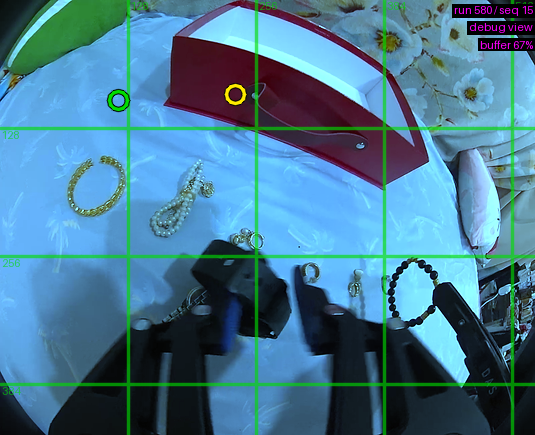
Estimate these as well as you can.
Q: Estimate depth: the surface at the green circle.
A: 16.7cm or so.
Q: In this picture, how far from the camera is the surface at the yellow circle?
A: Somewhere near 17.9cm.
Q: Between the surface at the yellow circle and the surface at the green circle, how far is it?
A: Looks like 14.6cm.
